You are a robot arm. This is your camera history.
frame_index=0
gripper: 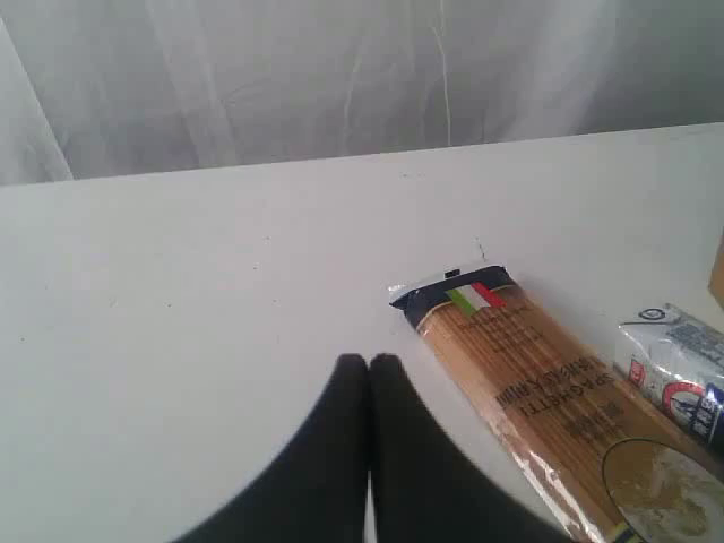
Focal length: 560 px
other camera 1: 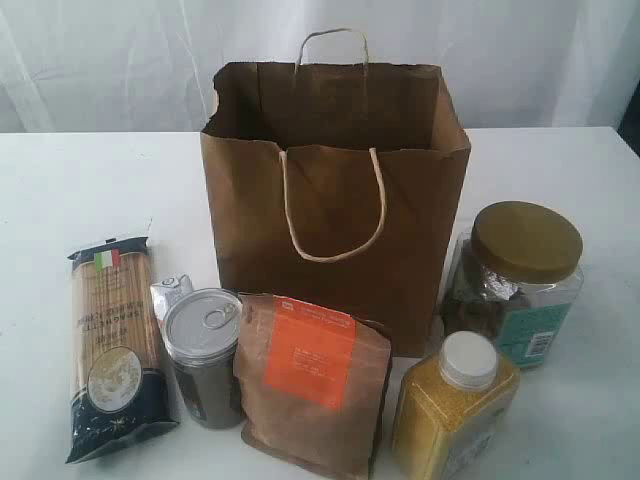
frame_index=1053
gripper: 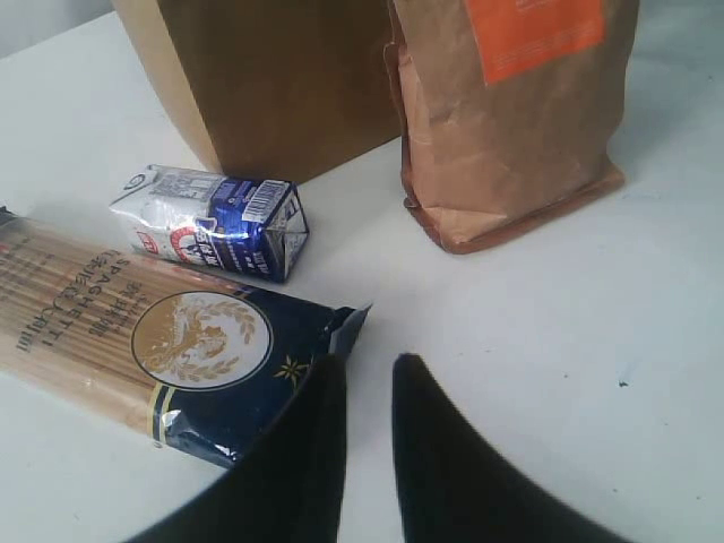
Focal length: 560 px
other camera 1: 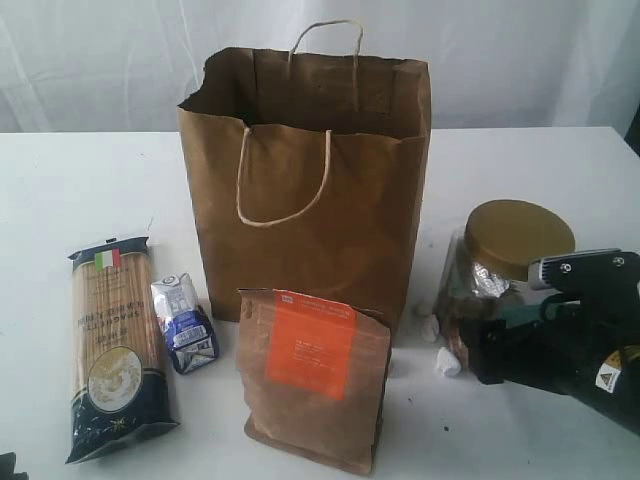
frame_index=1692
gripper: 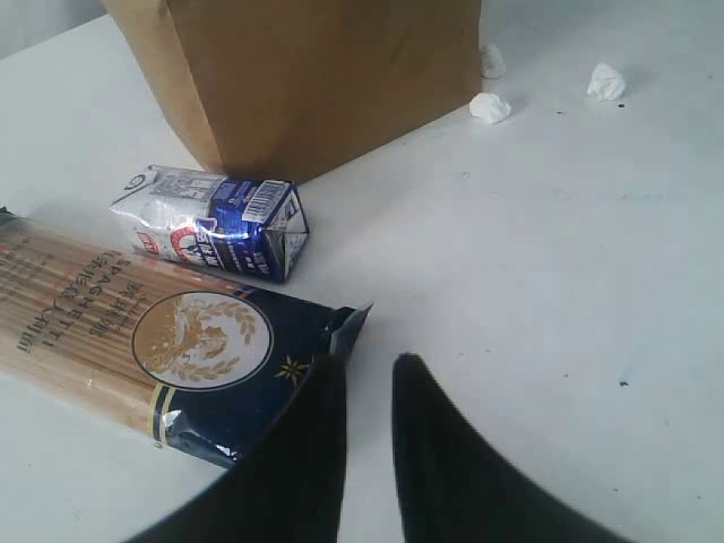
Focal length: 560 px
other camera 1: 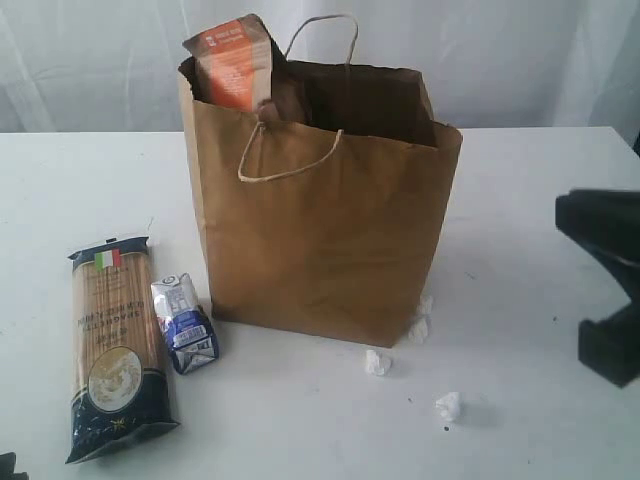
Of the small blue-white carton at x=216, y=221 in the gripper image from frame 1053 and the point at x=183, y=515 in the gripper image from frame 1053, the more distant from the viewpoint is the small blue-white carton at x=216, y=221 in the gripper image from frame 1053.
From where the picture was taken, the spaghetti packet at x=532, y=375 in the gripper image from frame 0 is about 329 millimeters away.
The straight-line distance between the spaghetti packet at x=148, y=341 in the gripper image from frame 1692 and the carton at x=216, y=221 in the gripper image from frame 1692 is 70 millimeters.
